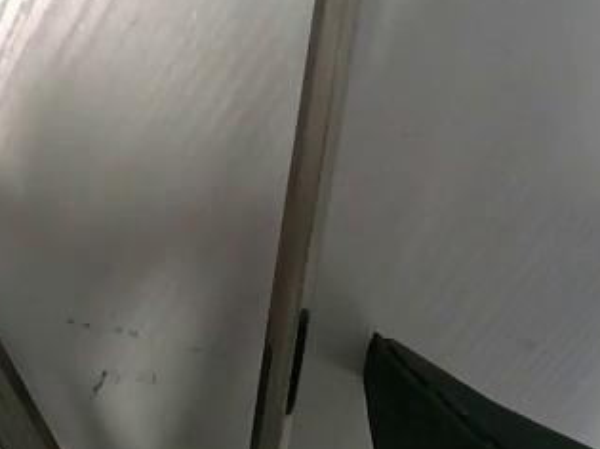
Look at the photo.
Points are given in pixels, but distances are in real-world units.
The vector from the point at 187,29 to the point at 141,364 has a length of 0.06 meters.
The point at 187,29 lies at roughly 0.13 meters from the camera.
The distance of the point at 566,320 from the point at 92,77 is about 0.10 meters.
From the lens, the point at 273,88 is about 0.13 meters away.
